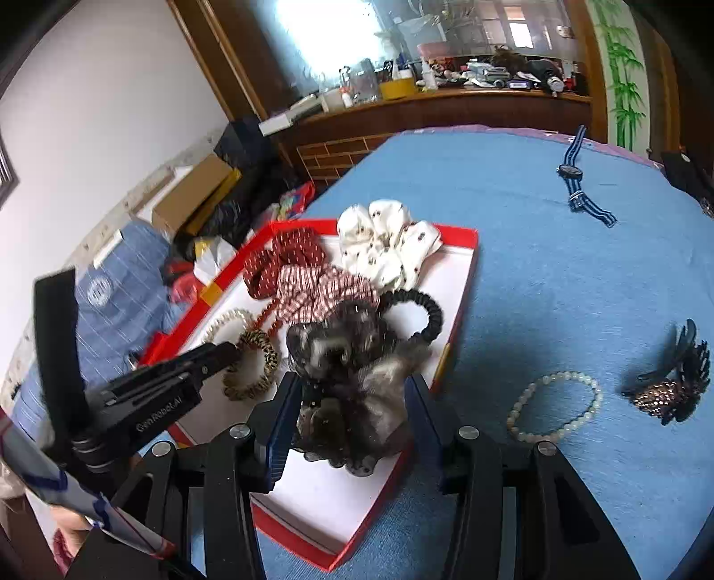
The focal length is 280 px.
how far away is the surface at (270, 299) from the camera in this shot
Measure in inches.
About 10.8 in
Which one is deeper in the image, the surface at (439, 198) or the surface at (581, 323)?
The surface at (439, 198)
the depth at the surface at (410, 347)? Measure in inches.
About 6.6 in
The surface at (383, 496) closer than the surface at (398, 349)? Return a boolean.
True
Tell me the distance from the viewpoint to the surface at (384, 331). Measure in inches.
About 6.6 in
